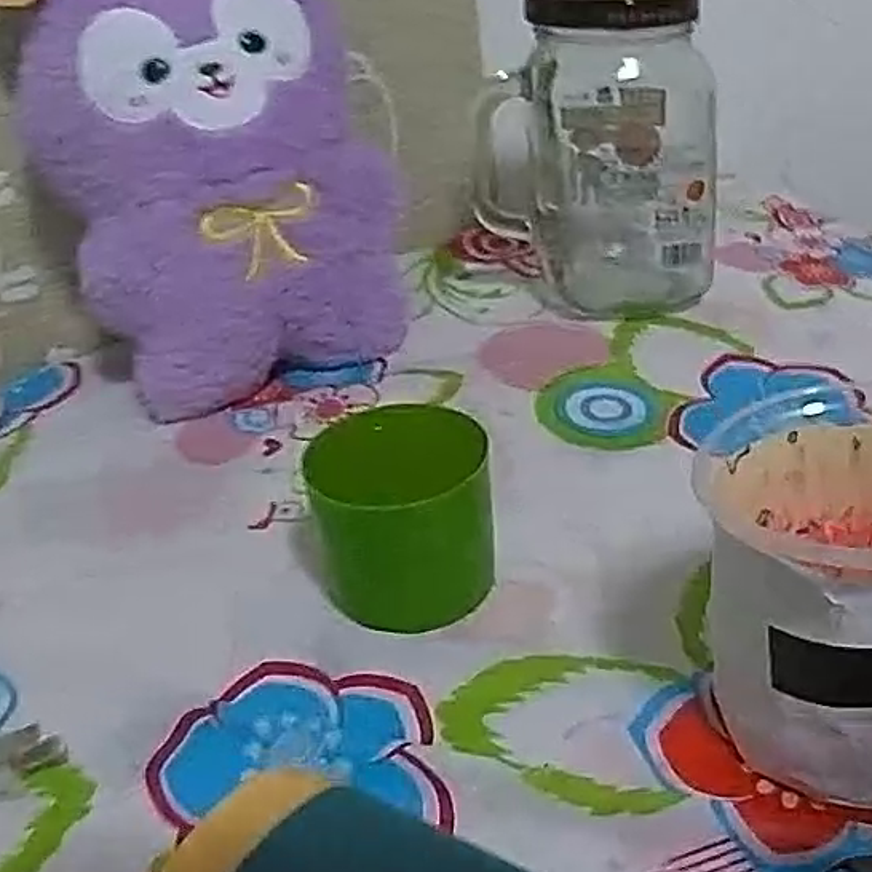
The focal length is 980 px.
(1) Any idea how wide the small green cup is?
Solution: 46 millimeters.
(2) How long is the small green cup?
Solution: 66 millimeters.
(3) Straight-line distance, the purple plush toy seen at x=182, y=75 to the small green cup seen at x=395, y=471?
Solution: 178 millimeters.
